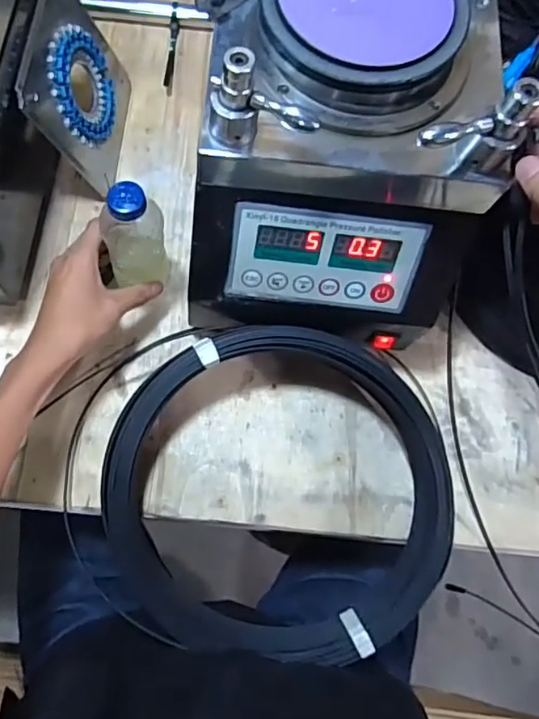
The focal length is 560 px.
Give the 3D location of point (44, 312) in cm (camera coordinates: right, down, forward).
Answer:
(-20.1, -4.3, 46.9)

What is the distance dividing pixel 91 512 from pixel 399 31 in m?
0.48

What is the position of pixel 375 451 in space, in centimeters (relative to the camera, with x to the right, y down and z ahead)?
(10.0, 8.7, 58.5)

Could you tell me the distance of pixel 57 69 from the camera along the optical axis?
49.7 centimetres

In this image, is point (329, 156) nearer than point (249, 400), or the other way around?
point (329, 156)

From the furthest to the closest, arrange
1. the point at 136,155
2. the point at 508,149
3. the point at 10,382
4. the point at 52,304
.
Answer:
1. the point at 136,155
2. the point at 52,304
3. the point at 10,382
4. the point at 508,149

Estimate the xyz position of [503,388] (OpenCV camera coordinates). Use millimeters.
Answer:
(236, 25, 616)

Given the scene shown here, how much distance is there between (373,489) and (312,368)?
0.433 feet

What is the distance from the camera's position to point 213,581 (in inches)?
48.94

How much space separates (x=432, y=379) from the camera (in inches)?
23.76

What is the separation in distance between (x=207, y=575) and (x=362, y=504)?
779 mm

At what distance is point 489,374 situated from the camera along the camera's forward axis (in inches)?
24.33

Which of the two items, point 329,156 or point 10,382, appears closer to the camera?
point 329,156

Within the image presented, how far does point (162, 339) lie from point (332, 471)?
0.22 m

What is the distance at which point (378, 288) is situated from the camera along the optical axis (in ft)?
1.57

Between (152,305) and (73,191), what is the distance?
17.1 centimetres

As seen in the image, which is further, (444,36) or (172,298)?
(172,298)

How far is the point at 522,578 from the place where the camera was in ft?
4.48

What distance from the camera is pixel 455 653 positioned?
1331 millimetres

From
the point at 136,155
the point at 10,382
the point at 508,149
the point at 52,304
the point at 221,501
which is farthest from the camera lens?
the point at 136,155

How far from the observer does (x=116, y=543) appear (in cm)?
49.9

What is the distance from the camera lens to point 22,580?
602 mm

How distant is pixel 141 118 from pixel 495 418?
522mm
